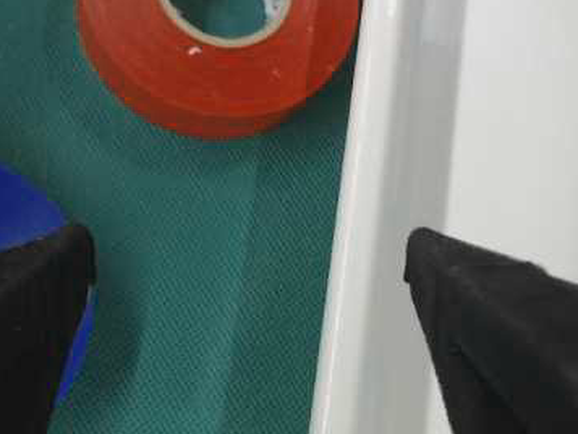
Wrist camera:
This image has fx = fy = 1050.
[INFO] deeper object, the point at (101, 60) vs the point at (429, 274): The point at (101, 60).
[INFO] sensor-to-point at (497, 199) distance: 298 mm.
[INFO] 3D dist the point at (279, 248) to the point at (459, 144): 62 mm.
